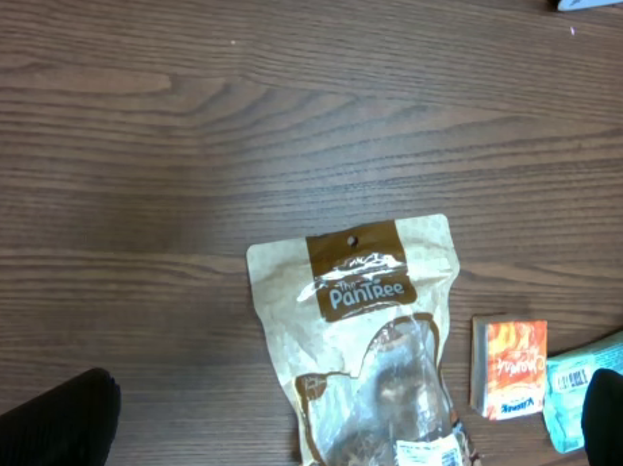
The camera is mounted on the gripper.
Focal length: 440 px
How wide is the packet at (508,343), for grasping purposes, in m? -> 0.055 m
What's the real length of the packet at (508,343), longest dimension, in m? -> 0.077 m
Find the depth of the beige PanTree pouch at (349,285). Report lengths in m. -> 0.307 m
